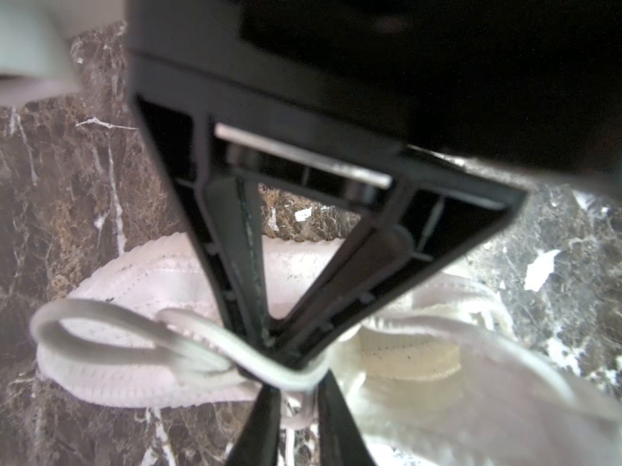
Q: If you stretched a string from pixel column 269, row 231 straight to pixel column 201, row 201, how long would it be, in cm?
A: 11.9 cm
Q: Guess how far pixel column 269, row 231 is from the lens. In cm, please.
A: 16.8 cm
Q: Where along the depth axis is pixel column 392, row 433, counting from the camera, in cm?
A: 9.2 cm
